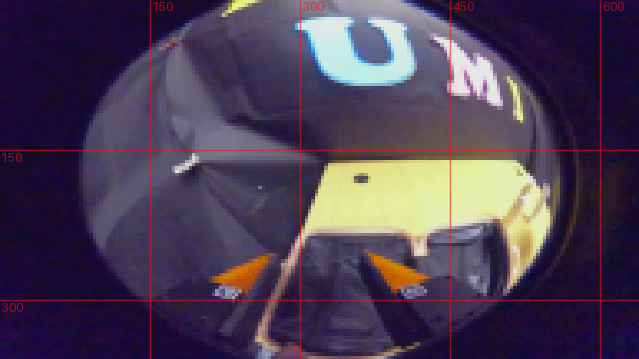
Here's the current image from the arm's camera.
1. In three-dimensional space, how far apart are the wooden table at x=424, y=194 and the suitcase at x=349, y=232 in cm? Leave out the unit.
23.8
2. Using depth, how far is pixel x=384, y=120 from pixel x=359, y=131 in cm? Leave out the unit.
8.7
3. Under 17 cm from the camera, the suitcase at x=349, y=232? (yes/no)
No.
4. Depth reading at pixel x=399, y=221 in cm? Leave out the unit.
30.5
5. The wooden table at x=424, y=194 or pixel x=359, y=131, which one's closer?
wooden table at x=424, y=194
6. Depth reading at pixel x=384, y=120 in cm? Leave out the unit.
40.3
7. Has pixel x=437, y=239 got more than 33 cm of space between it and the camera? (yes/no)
No.
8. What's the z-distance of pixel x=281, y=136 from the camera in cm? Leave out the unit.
48.8
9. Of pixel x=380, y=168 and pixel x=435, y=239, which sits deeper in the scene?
pixel x=380, y=168
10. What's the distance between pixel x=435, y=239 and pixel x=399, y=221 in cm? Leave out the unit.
9.9
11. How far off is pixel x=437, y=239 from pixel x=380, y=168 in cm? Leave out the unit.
32.1
